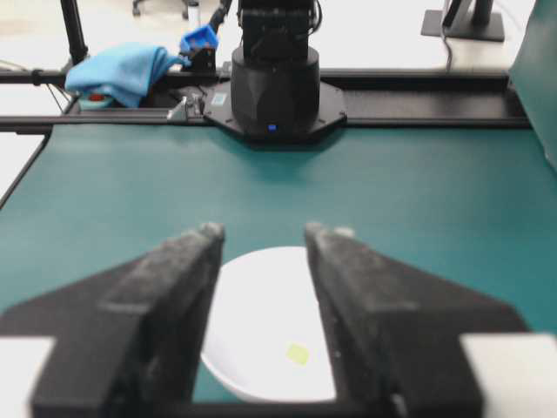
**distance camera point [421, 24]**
approximately 123.9 centimeters

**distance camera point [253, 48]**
approximately 68.1 centimeters

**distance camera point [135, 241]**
approximately 58.0 centimeters

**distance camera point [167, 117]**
approximately 77.0 centimeters

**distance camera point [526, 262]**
approximately 56.1 centimeters

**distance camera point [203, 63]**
approximately 90.1 centimeters

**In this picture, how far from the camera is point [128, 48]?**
approximately 80.9 centimeters

